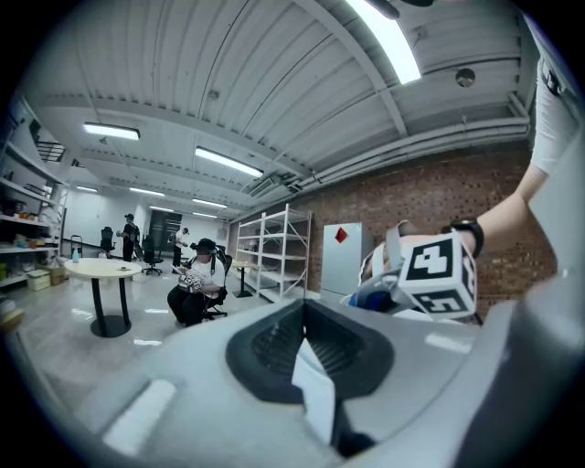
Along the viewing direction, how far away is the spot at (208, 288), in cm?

132.2

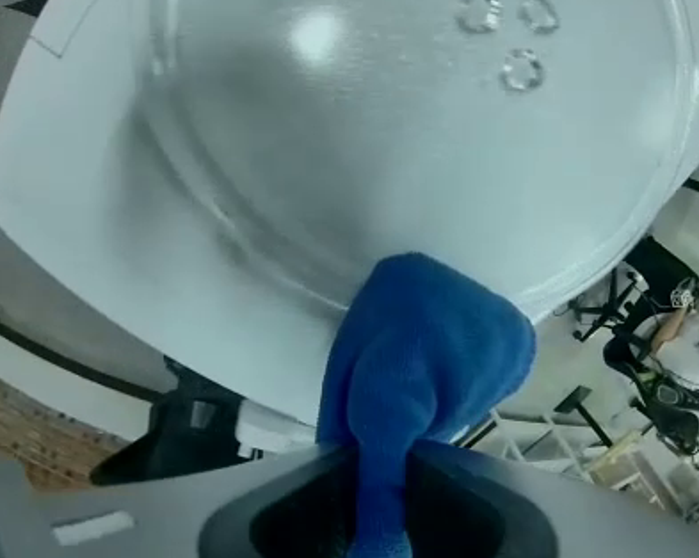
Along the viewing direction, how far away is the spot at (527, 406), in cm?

188.7

